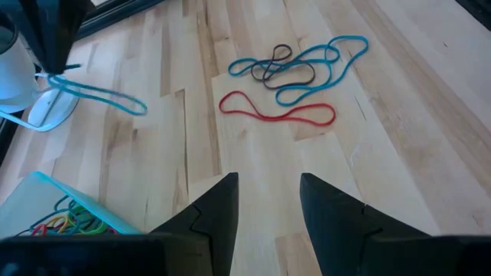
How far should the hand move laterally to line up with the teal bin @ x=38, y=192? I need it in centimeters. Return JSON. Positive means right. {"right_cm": -26}
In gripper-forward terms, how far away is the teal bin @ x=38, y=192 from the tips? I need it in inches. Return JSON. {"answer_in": 6}
